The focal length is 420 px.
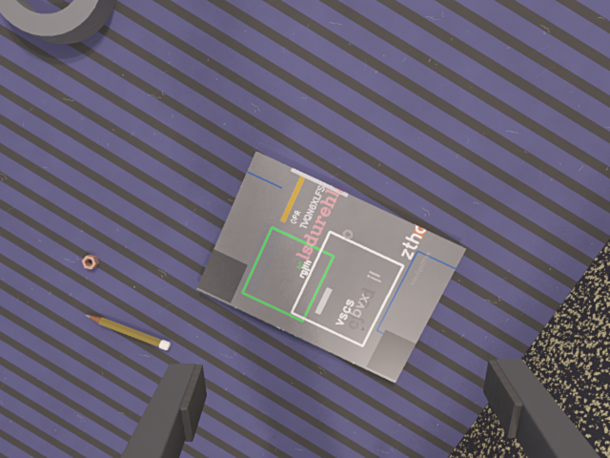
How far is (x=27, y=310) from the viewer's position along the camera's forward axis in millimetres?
447

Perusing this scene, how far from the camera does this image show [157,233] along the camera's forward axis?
1.395 ft

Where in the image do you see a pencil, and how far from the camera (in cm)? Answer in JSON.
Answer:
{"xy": [131, 332], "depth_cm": 43.3}

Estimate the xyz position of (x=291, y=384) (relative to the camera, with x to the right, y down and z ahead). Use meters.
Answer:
(-0.014, 0.163, 0.436)

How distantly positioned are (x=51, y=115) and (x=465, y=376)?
493 mm

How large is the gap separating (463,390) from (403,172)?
230 mm

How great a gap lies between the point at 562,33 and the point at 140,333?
498mm

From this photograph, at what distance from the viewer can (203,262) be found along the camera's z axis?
1.397 feet

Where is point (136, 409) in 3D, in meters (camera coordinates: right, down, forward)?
(-0.183, 0.197, 0.452)

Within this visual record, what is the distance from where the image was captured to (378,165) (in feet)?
1.315

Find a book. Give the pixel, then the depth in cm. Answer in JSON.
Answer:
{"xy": [329, 267], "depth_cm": 40.5}

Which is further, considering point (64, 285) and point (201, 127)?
point (64, 285)

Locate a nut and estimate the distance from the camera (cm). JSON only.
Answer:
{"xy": [87, 262], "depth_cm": 43.1}

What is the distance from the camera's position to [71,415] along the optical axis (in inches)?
18.07

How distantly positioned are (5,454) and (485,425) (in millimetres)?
655

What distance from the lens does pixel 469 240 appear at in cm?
40.3

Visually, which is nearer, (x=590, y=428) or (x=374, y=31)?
(x=374, y=31)

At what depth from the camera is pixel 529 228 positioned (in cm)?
39.8

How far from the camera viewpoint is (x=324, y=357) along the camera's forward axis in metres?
0.429

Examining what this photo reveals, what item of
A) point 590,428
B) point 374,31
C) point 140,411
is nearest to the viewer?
point 374,31
